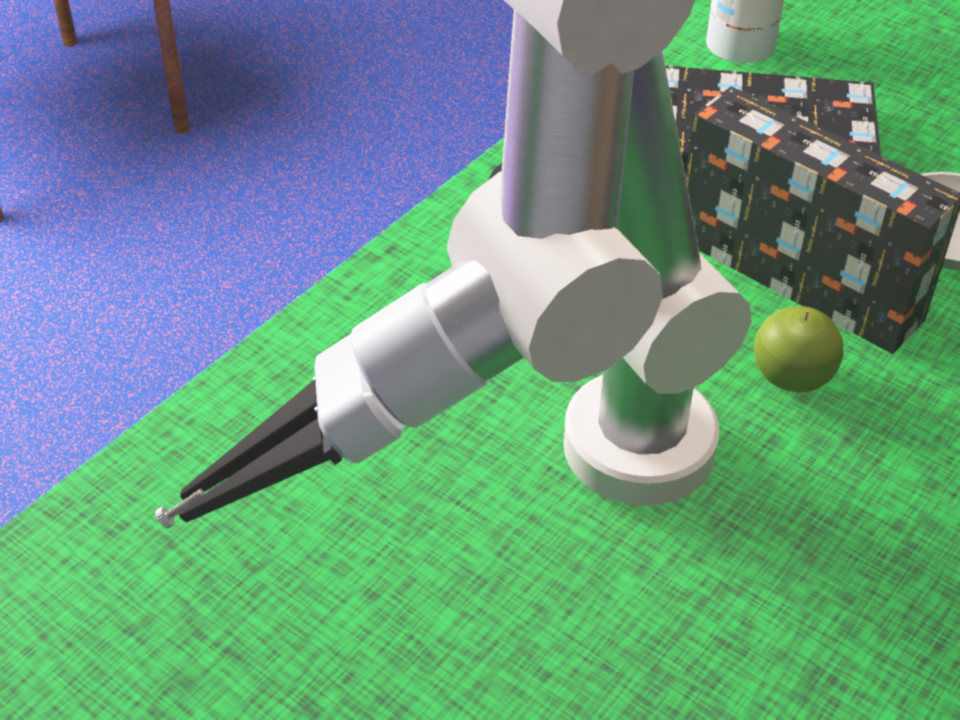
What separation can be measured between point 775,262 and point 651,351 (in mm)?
330

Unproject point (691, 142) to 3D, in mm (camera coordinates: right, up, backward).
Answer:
(187, 193, -1292)

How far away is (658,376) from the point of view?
1.04 meters

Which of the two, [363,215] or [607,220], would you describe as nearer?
[607,220]

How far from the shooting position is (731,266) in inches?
52.88

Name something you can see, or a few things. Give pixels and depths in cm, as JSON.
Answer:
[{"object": "bolt", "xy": [169, 515], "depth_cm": 95.4}]

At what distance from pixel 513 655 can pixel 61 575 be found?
34.5 cm

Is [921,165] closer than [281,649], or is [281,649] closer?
[281,649]

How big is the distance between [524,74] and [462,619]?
42.9 cm

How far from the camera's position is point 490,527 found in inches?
44.47

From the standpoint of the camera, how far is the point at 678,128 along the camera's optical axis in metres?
1.44

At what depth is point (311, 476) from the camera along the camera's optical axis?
1.16m

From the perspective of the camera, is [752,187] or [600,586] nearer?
[600,586]

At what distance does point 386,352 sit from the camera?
882 mm

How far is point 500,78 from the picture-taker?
2.78 m

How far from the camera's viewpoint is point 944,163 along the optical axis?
4.791 ft

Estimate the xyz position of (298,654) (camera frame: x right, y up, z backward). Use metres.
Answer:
(-0.130, -0.211, -1.047)

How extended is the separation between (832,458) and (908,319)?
0.16 meters
